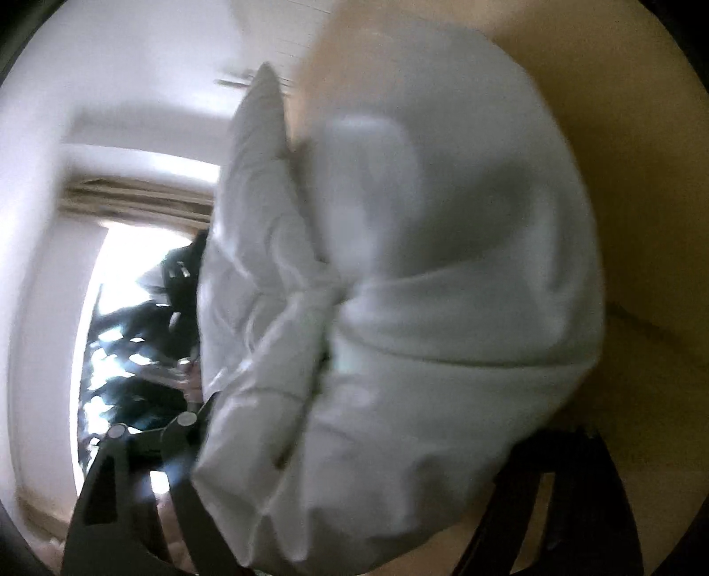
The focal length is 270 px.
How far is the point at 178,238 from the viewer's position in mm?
1567

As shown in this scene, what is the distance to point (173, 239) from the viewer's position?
1562 mm

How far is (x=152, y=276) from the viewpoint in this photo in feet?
4.120

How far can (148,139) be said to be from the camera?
120.8 centimetres

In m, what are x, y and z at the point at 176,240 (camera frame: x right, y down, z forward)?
(-1.198, -0.351, 1.573)

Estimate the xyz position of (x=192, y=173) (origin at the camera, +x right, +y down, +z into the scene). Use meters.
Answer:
(-1.050, -0.790, 1.466)

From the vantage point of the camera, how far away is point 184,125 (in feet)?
4.224

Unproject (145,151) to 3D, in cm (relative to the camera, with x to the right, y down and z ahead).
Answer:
(-135.3, -92.5, 122.7)

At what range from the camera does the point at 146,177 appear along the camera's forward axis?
1364 mm

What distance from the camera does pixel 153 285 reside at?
125.8 cm

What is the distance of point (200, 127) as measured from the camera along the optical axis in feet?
4.407

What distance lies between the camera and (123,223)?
1308 millimetres
